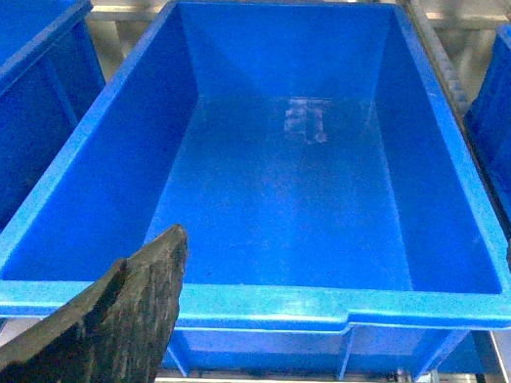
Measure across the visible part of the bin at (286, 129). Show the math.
Actual span ≈ 34.8 cm
Edges: (40, 182), (484, 193)
Apparent span = √((484 - 40)² + (193 - 182)²) = 444 px
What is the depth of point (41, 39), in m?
0.470
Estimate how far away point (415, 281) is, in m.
0.417
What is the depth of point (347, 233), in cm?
48.3
